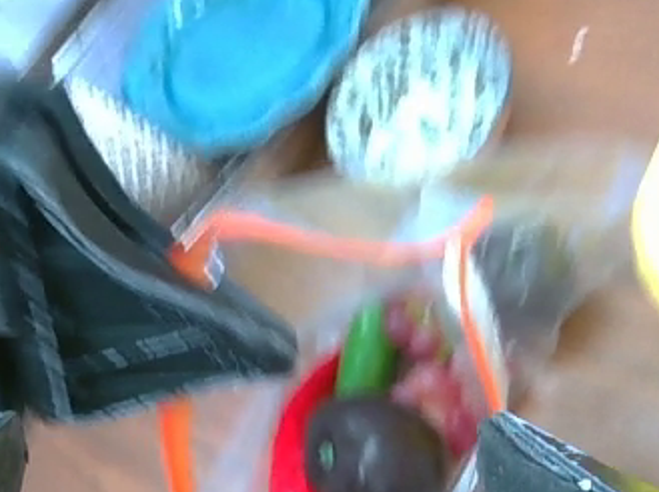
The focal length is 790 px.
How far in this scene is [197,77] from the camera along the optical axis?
593 millimetres

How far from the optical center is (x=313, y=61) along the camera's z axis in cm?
54.1

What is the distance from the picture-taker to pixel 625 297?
0.431 meters

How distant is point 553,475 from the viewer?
113 mm

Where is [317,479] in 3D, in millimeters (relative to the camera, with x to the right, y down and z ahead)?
(-5, 102, 336)

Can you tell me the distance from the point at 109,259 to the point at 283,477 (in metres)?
0.191

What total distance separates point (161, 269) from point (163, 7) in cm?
44.6

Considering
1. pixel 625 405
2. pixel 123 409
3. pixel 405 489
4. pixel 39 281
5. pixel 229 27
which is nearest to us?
pixel 39 281

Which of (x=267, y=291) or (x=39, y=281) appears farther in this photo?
(x=267, y=291)

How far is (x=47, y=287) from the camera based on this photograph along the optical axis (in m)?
0.220

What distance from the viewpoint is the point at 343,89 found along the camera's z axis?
519 millimetres

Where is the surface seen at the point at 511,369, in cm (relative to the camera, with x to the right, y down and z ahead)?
(9.9, 6.8, 43.8)

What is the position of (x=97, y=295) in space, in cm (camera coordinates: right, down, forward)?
(-6.9, 1.5, 23.0)

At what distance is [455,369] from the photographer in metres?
0.420

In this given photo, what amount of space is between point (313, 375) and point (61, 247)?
260 millimetres

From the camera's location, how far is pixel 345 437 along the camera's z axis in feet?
1.086

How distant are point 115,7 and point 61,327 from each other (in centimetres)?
52.7

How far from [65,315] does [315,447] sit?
0.490ft

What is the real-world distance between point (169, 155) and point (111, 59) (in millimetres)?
229

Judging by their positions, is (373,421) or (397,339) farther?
(397,339)

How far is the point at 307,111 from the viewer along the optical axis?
1.724 feet

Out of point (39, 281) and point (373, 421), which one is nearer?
point (39, 281)

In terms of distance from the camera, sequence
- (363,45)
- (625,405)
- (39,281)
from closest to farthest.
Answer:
(39,281) < (625,405) < (363,45)
